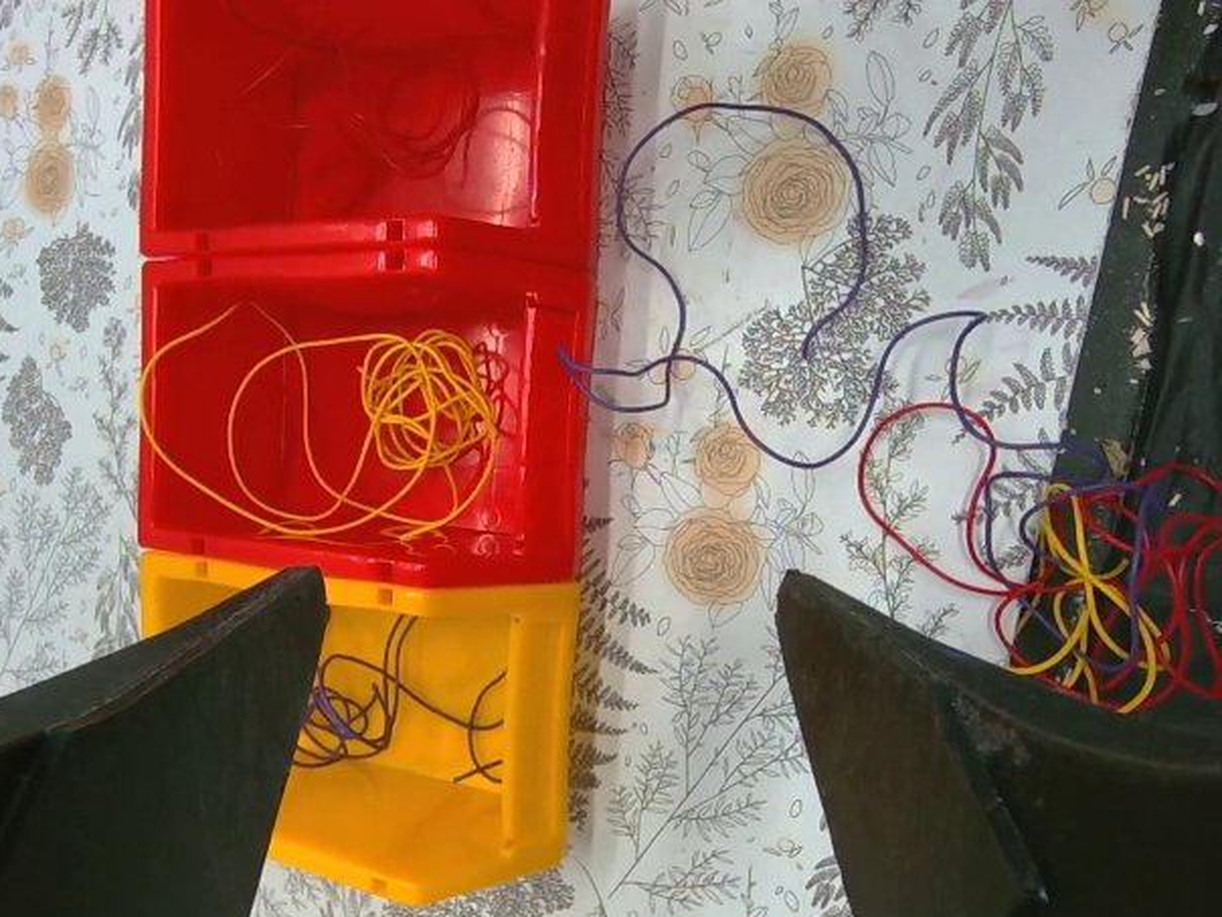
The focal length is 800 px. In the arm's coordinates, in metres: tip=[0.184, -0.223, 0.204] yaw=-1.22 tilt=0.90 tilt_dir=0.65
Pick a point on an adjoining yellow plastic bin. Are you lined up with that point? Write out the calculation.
Adjoining yellow plastic bin: at (383, 824)
Where the gripper would land if it went straight down: (717, 524)
Error right in the picture ≈ -0.130 m
Error up in the picture ≈ -0.127 m
Picture right, in the arm's axes = (cos(yaw), sin(yaw)) = (cos(-1.22), sin(-1.22)) = (0.344, -0.939)
Picture up, in the arm's axes = (-sin(yaw), cos(yaw)) = (0.939, 0.344)
Move = error right × picture right + error up × picture up = -0.130 × (0.344, -0.939) + (-0.127) × (0.939, 0.344) = (-0.164, 0.078) m
Goal = tip + move = (0.184, -0.223) + (-0.164, 0.078) = (0.020, -0.145) m
Distance to move = √((-0.164)² + 0.078²) = 0.182 m
Lined up (within 0.02 m)? 0.182 ≥ 0.02, so no
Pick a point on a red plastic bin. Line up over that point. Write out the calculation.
Red plastic bin: at (316, 122)
Where the gripper would land if it went straight down: (717, 524)
Error right in the picture ≈ -0.191 m
Error up in the picture ≈ 0.188 m
Picture right, in the arm's axes = (cos(yaw), sin(yaw)) = (cos(-1.22), sin(-1.22)) = (0.344, -0.939)
Picture up, in the arm's axes = (-sin(yaw), cos(yaw)) = (0.939, 0.344)
Move = error right × picture right + error up × picture up = -0.191 × (0.344, -0.939) + 0.188 × (0.939, 0.344) = (0.111, 0.244) m
Goal = tip + move = (0.184, -0.223) + (0.111, 0.244) = (0.295, 0.021) m
Distance to move = √(0.111² + 0.244²) = 0.268 m
Lined up before the move (within 0.02 m)? 0.268 ≥ 0.02, so no
